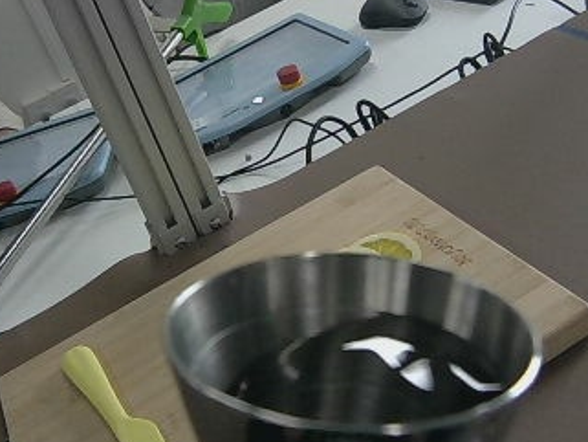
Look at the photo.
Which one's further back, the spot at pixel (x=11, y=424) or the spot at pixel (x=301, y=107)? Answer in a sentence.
The spot at pixel (x=301, y=107), it's more distant.
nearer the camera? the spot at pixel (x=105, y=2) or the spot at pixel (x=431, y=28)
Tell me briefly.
Looks like the spot at pixel (x=105, y=2).
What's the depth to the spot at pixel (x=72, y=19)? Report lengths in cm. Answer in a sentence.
The spot at pixel (x=72, y=19) sits about 58.4 cm away.
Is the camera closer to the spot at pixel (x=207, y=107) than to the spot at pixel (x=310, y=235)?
Nope.
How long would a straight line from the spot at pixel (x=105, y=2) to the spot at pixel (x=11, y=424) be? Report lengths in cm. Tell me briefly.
About 29.2 cm.
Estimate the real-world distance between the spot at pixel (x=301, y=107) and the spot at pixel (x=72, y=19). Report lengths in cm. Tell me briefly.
About 51.3 cm, straight-line.
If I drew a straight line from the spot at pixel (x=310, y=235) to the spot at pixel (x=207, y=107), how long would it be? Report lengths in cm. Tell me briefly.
Approximately 51.3 cm.
